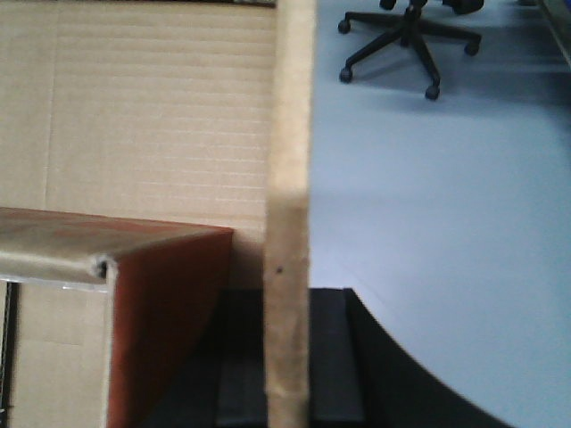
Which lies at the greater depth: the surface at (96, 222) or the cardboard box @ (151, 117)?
The cardboard box @ (151, 117).
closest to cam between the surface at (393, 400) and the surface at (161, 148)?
The surface at (393, 400).
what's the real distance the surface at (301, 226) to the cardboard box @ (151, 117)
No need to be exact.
Roughly 21 centimeters.
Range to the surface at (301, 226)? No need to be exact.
Roughly 8 centimeters.
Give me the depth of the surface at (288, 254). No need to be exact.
Roughly 8 centimeters.
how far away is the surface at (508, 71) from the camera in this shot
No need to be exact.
Roughly 132 centimeters.
